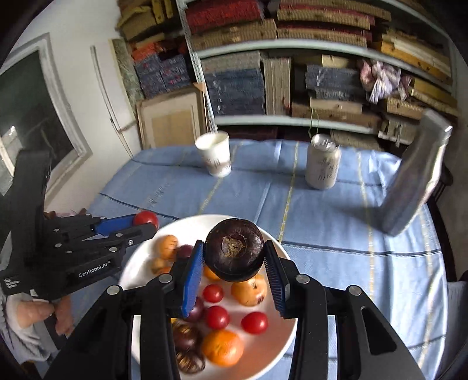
the paper cup seen at (x=212, y=153) est. width: 59 mm
the paper cup seen at (x=212, y=153) to the drink can seen at (x=324, y=153) straight line: 216 mm
measured distance the dark purple fruit seen at (x=195, y=314) to the tomato seen at (x=254, y=322): 70 mm
closer one (the drink can seen at (x=324, y=153), the dark purple fruit seen at (x=195, y=314)): the dark purple fruit
